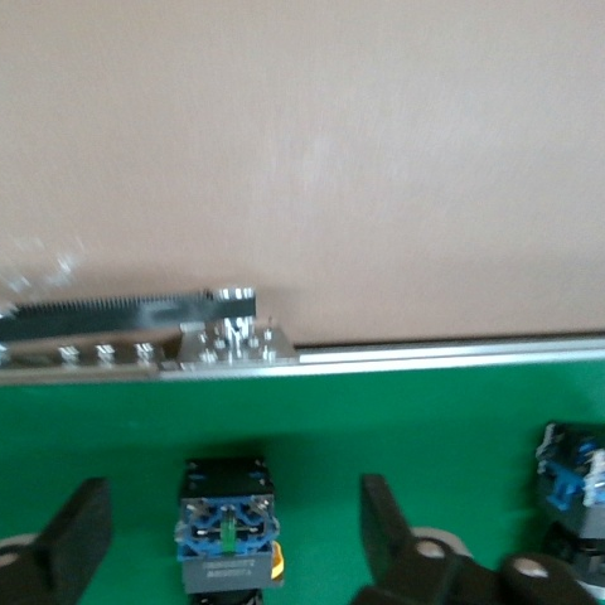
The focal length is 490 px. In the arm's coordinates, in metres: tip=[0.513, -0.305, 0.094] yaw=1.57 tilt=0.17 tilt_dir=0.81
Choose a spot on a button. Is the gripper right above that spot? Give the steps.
Button: pixel (228, 524)
Where the gripper would land: (231, 445)
Gap right in the image ≈ -0.003 m
Gap up in the image ≈ -0.019 m
Image right, in the arm's axes = (cos(yaw), sin(yaw)) = (cos(1.57), sin(1.57)) = (0.001, 1.000)
Image up, in the arm's axes = (-sin(yaw), cos(yaw)) = (-1.000, 0.001)
Move = gap right × image right + gap up × image up = -0.003 × (0.001, 1.000) + (-0.019) × (-1.000, 0.001) = (0.019, -0.003) m
New position = tip + move = (0.513, -0.305) + (0.019, -0.003) = (0.532, -0.308) m
Length of the move = √(0.019² + (-0.003)²) = 0.019 m
Lined up (within 0.02 m)? 0.019 < 0.02, so yes
